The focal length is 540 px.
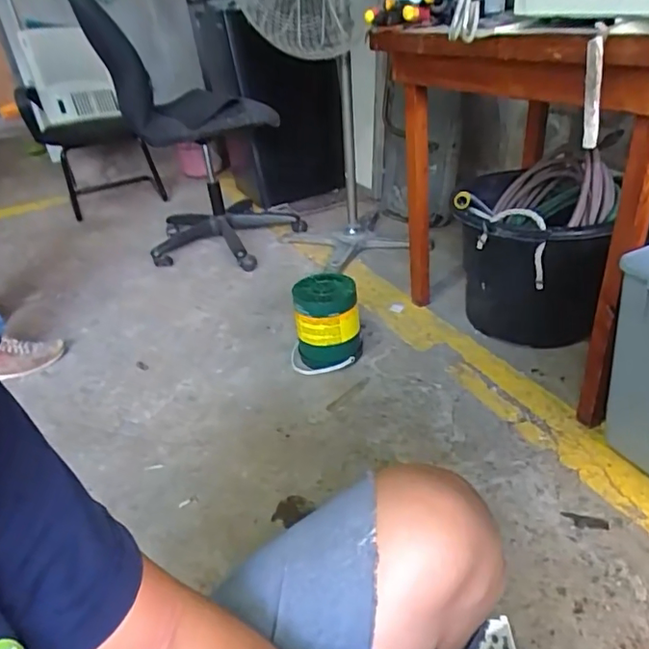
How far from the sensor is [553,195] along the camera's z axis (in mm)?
1485

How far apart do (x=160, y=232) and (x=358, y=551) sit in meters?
2.230

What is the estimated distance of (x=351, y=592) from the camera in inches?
14.46

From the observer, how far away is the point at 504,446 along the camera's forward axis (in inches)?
43.85

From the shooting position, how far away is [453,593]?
37.0 cm

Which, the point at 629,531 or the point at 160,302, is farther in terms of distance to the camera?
the point at 160,302

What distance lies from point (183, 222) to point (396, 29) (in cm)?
128.5

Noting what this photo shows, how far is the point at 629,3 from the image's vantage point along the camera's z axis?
0.786 meters

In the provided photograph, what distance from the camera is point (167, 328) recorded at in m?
1.699

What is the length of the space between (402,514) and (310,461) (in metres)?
0.782

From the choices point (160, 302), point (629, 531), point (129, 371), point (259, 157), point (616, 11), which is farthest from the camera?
point (259, 157)

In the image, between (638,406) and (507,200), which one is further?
(507,200)

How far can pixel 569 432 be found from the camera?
113.5 cm

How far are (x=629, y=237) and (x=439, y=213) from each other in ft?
3.718

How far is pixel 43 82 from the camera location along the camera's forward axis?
2.379m

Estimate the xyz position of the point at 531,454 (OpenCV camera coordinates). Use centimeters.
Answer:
(41.5, 26.0, 108.4)

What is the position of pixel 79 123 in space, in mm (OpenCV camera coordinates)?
(-1101, -902, 2427)

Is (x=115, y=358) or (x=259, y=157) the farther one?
(x=259, y=157)

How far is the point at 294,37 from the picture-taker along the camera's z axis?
1781 mm

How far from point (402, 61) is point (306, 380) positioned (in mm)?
798

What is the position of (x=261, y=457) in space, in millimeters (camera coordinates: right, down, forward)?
(-136, 287, 1162)

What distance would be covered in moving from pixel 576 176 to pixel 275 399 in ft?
3.159

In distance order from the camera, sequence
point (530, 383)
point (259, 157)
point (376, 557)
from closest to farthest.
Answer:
point (376, 557)
point (530, 383)
point (259, 157)
